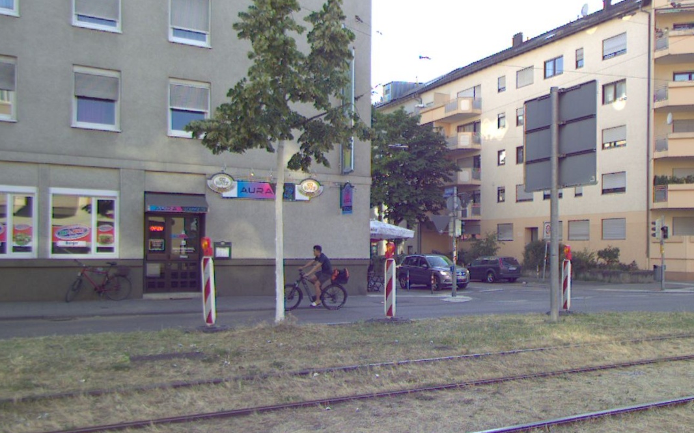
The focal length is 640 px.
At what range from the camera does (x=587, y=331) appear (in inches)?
390

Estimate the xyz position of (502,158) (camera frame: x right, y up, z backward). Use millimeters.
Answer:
(11980, 4304, -48447)

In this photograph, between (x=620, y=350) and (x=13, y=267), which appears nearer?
(x=620, y=350)

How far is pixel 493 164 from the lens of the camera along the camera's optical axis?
4946 cm

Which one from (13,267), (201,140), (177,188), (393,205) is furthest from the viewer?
(393,205)

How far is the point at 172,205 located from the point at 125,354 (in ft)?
37.4

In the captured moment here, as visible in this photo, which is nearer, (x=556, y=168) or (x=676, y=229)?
(x=556, y=168)

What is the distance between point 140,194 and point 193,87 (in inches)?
139

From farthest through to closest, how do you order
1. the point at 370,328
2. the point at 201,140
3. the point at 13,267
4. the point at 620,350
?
the point at 13,267 → the point at 370,328 → the point at 201,140 → the point at 620,350

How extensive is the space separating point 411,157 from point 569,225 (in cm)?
1225

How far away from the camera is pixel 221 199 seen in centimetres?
2041

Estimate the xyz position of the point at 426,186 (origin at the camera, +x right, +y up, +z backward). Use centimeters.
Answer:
(602, 216, -4790)

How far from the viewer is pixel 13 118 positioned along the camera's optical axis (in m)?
18.2

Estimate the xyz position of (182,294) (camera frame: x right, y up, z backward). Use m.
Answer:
(-4.70, -2.21, -19.25)

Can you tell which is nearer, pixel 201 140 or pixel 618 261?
pixel 201 140

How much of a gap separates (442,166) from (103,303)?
111ft

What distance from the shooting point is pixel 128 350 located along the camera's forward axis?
8.37m

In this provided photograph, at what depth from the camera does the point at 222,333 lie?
9661 mm

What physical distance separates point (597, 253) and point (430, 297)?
23.4 metres

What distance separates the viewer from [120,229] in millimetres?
19181

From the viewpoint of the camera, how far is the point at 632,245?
36.9 m

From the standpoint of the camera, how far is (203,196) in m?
20.2

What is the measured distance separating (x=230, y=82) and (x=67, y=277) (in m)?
11.4
